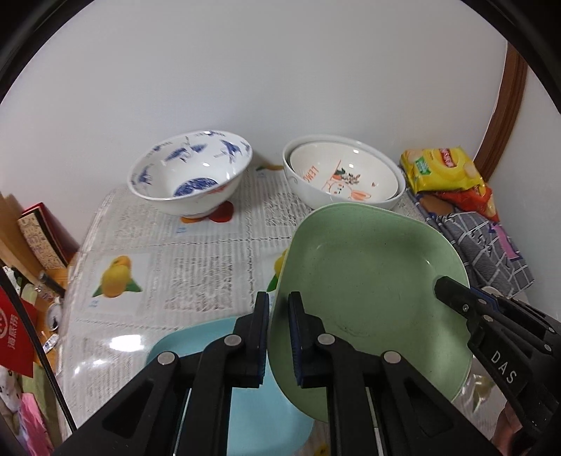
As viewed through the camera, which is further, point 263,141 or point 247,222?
point 263,141

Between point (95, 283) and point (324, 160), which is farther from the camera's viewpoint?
point (324, 160)

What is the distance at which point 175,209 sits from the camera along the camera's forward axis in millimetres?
236

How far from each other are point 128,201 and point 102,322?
0.22 m

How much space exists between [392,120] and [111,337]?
585 mm

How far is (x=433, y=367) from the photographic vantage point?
0.10m

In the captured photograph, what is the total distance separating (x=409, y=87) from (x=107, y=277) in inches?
23.93

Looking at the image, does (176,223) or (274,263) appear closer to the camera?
(274,263)

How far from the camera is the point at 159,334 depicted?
19.5cm

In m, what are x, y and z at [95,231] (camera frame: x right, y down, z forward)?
(-0.312, -0.022, 0.273)

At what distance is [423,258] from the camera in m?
0.15

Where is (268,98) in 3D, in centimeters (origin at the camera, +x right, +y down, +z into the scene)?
(-1.4, -24.0, 29.8)

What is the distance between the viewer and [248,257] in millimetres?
262

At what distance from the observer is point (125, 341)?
182 millimetres

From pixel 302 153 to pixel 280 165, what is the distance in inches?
2.63

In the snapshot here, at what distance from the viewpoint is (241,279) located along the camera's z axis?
24.3 cm

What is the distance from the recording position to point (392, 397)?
0.153ft

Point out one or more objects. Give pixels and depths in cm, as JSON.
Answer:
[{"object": "light blue plate", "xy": [196, 337], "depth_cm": 17.7}, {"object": "green plate", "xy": [368, 281], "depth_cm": 15.0}, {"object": "tablecloth", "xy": [196, 260], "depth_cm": 25.6}, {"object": "blue-and-white bowl", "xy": [189, 172], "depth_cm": 33.0}]
